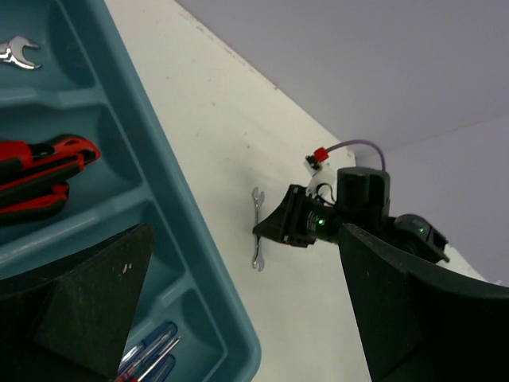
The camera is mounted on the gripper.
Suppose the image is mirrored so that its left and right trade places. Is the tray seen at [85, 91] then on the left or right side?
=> Right.
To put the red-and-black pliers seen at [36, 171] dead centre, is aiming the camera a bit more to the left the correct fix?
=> Yes.
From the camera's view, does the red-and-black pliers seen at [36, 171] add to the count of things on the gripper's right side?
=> No.
